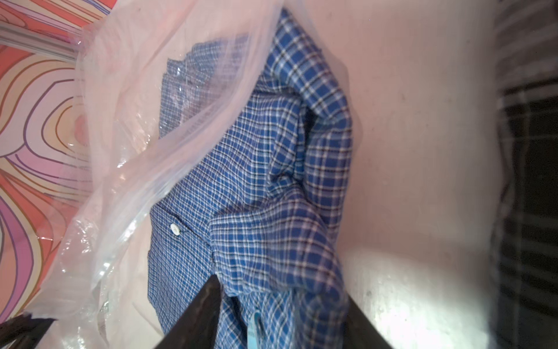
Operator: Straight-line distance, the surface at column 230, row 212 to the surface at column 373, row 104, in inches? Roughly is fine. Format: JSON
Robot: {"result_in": 4}
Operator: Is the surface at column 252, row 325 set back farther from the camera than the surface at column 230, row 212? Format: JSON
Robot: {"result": false}
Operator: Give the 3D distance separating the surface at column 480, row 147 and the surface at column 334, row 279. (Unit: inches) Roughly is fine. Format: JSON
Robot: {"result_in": 3}
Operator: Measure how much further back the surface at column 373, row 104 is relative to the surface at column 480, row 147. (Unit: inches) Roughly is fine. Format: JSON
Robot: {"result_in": 1}
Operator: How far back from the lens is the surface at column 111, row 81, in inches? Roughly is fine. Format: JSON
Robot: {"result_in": 15}
